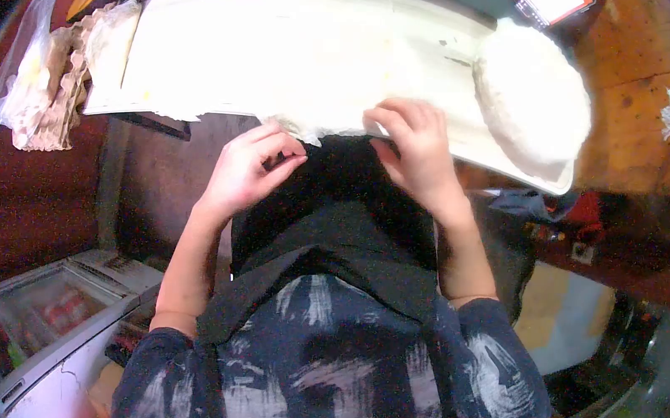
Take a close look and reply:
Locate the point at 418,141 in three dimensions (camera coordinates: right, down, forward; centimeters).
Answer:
(8.0, -6.6, 23.4)

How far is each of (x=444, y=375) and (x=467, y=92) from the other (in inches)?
13.24

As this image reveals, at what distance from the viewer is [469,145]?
0.965 ft

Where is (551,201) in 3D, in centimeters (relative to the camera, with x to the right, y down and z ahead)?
(65.4, -3.3, 57.3)

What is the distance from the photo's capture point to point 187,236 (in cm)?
26.5

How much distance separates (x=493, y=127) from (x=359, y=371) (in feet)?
1.07

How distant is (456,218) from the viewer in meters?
0.27

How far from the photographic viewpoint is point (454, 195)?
0.26 m

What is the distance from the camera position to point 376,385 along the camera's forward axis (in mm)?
157

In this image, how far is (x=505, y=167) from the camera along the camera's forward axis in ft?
0.97

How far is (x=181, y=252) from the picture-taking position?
0.874 feet

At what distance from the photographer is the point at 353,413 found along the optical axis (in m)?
0.13

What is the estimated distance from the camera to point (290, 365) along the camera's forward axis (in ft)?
0.54

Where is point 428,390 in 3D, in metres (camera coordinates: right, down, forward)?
(0.070, 0.138, 0.150)
